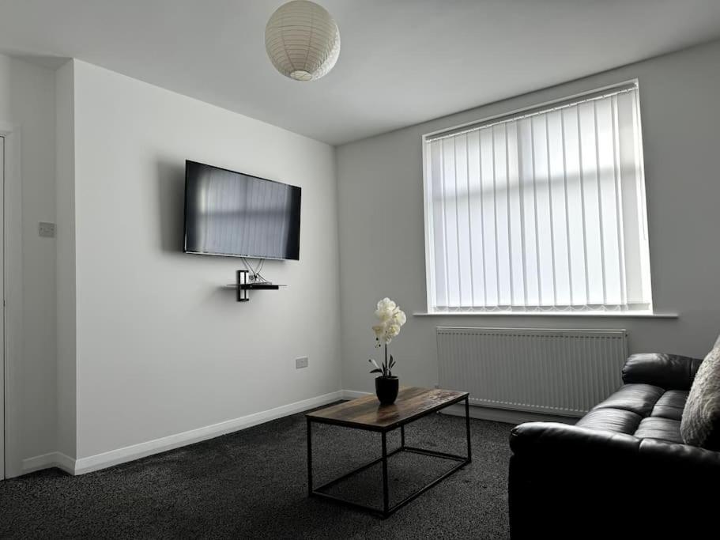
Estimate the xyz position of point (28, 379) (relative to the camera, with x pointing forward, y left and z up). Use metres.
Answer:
(3.23, 2.14, -0.71)

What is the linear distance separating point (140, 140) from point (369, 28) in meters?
1.86

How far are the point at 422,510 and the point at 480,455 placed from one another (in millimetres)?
936

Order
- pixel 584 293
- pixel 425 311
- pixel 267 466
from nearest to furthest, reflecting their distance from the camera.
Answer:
pixel 267 466 < pixel 584 293 < pixel 425 311

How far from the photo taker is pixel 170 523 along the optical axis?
239cm

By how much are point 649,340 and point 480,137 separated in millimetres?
2101

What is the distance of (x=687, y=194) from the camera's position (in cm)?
337

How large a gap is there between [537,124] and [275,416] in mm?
3349

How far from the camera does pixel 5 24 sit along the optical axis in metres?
2.88

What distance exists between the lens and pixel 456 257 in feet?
14.8

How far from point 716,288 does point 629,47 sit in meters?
1.70

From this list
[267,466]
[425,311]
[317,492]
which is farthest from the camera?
[425,311]

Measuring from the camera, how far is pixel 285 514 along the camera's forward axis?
2.44 metres

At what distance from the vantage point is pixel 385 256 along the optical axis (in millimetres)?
4930

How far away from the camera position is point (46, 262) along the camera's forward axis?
335 centimetres

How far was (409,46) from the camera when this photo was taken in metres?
3.26

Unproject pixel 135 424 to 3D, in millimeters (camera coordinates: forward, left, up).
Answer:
(3482, 1565, -1080)

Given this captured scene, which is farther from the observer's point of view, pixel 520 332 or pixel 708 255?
pixel 520 332

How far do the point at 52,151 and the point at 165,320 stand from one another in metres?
1.39

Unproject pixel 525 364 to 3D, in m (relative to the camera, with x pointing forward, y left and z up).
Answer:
(3.96, -1.32, -0.75)

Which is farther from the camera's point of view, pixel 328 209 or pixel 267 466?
pixel 328 209

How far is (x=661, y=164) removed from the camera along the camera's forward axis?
11.4ft

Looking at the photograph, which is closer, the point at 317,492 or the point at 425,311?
the point at 317,492
